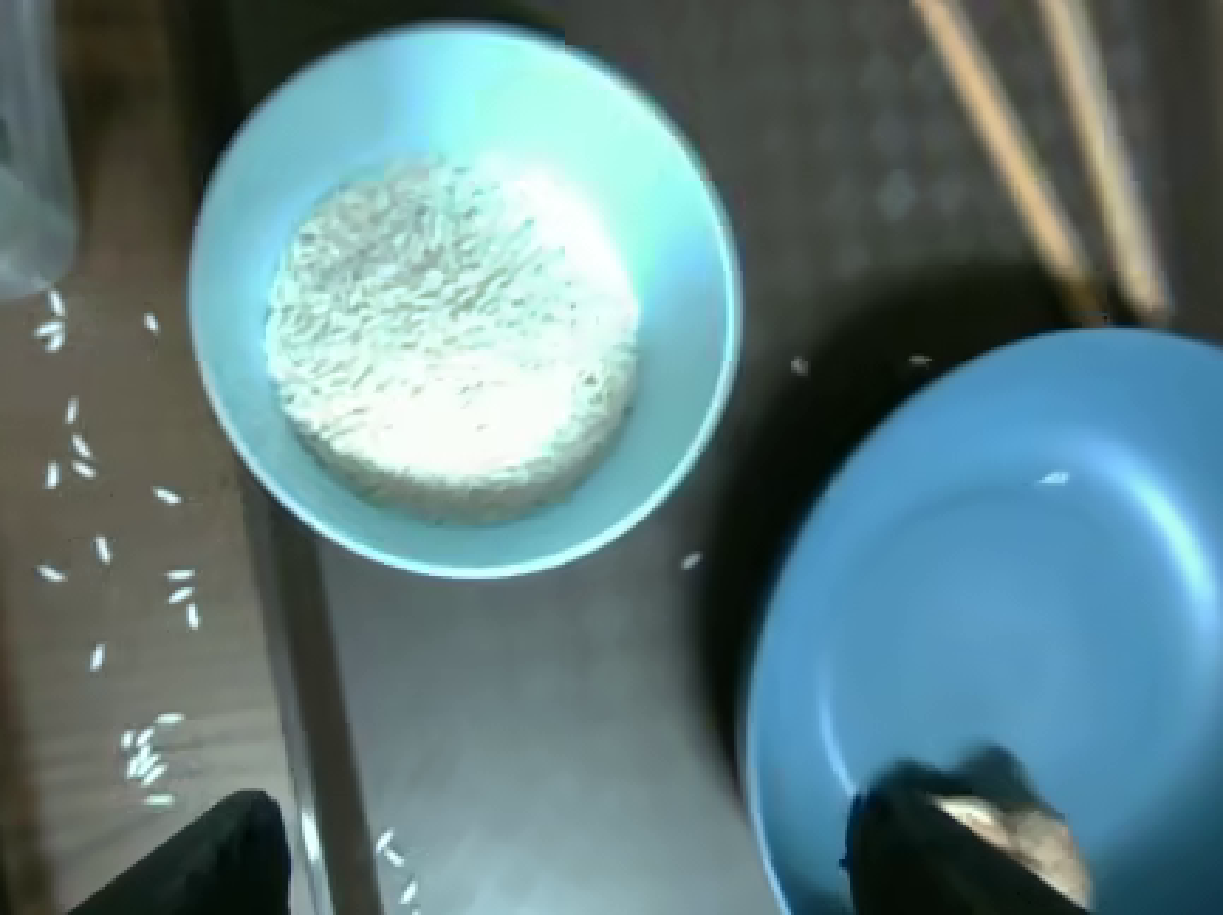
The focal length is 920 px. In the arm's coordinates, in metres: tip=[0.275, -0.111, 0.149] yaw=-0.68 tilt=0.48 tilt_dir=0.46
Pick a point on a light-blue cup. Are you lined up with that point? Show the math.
Light-blue cup: at (436, 88)
Spot straight below the gripper: (442, 617)
Gap right in the image ≈ -0.006 m
Gap up in the image ≈ 0.129 m
Image right, in the arm's axes = (cos(yaw), sin(yaw)) = (cos(-0.68), sin(-0.68)) = (0.778, -0.629)
Image up, in the arm's axes = (-sin(yaw), cos(yaw)) = (0.629, 0.778)
Move = gap right · image right + gap up · image up = -0.006 · (0.778, -0.629) + 0.129 · (0.629, 0.778) = (0.076, 0.104) m
New position = tip + move = (0.275, -0.111) + (0.076, 0.104) = (0.351, -0.007) m
Length of the move = √(0.076² + 0.104²) = 0.129 m
Lined up (within 0.02 m)? 0.129 ≥ 0.02, so no
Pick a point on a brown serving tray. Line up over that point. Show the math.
Brown serving tray: at (512, 707)
Spot straight below the gripper: (442, 617)
Gap right in the image ≈ 0.019 m
Gap up in the image ≈ -0.026 m
Image right, in the arm's axes = (cos(yaw), sin(yaw)) = (cos(-0.68), sin(-0.68)) = (0.778, -0.629)
Image up, in the arm's axes = (-sin(yaw), cos(yaw)) = (0.629, 0.778)
Move = gap right · image right + gap up · image up = 0.019 · (0.778, -0.629) + (-0.026) · (0.629, 0.778) = (-0.002, -0.032) m
New position = tip + move = (0.275, -0.111) + (-0.002, -0.032) = (0.273, -0.143) m
Length of the move = √((-0.002)² + (-0.032)²) = 0.032 m
Lined up before the move (within 0.02 m)? 0.032 ≥ 0.02, so no
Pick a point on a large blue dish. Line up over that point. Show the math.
Large blue dish: at (1094, 591)
Spot straight below the gripper: (442, 617)
Gap right in the image ≈ 0.203 m
Gap up in the image ≈ 0.006 m
Image right, in the arm's axes = (cos(yaw), sin(yaw)) = (cos(-0.68), sin(-0.68)) = (0.778, -0.629)
Image up, in the arm's axes = (-sin(yaw), cos(yaw)) = (0.629, 0.778)
Move = gap right · image right + gap up · image up = 0.203 · (0.778, -0.629) + 0.006 · (0.629, 0.778) = (0.162, -0.123) m
New position = tip + move = (0.275, -0.111) + (0.162, -0.123) = (0.437, -0.234) m
Length of the move = √(0.162² + (-0.123)²) = 0.203 m
Lined up before the move (within 0.02 m)? 0.203 ≥ 0.02, so no
